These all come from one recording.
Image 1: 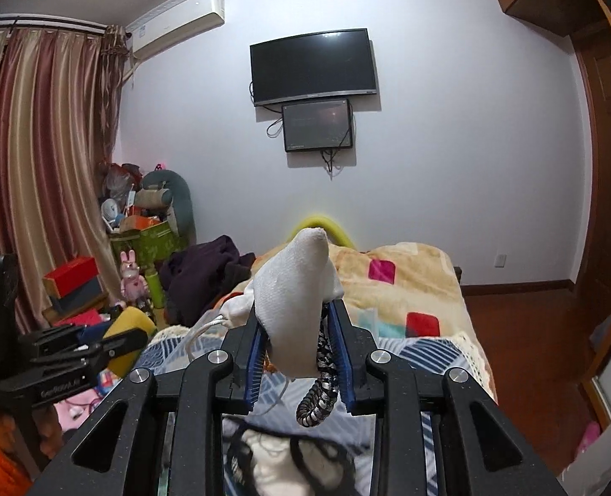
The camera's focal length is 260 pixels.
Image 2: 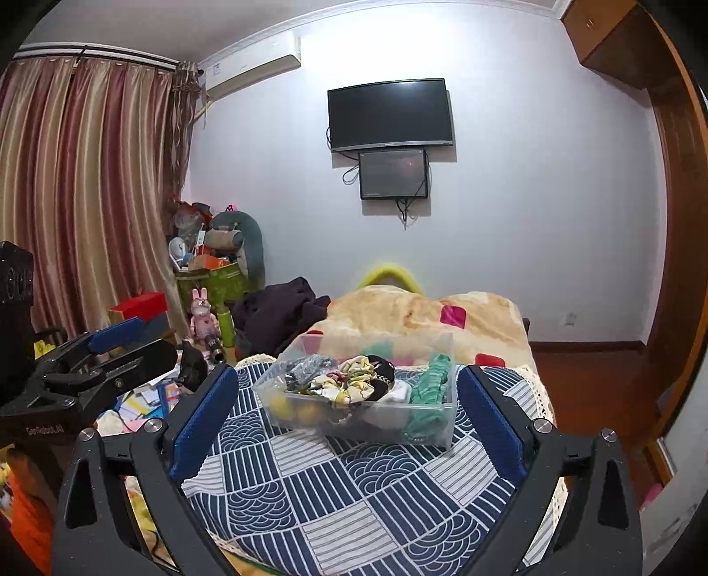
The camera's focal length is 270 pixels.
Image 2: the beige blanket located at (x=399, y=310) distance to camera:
0.9 m
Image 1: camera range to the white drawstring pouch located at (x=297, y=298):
0.1 m
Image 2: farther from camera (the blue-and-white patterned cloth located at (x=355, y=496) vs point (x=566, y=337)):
Point (x=566, y=337)
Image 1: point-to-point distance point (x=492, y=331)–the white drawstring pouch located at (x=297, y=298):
1.6 m
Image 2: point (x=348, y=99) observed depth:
1.4 m
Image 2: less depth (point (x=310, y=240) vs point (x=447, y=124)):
Point (x=447, y=124)
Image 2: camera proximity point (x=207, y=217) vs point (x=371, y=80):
Point (x=371, y=80)
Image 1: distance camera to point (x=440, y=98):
1.2 m
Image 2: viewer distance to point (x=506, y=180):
1.3 m
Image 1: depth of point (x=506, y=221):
1.4 m
